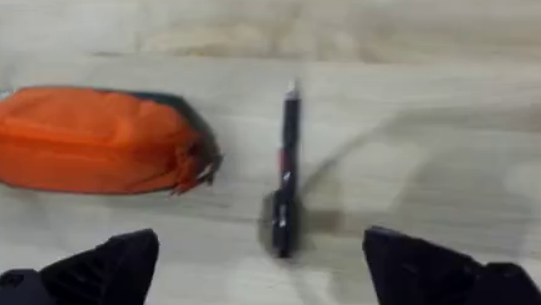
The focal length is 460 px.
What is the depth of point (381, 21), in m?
0.344
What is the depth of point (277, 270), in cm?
37.9
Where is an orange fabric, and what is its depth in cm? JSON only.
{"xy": [71, 140], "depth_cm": 30.7}
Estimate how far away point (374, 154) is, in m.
0.353
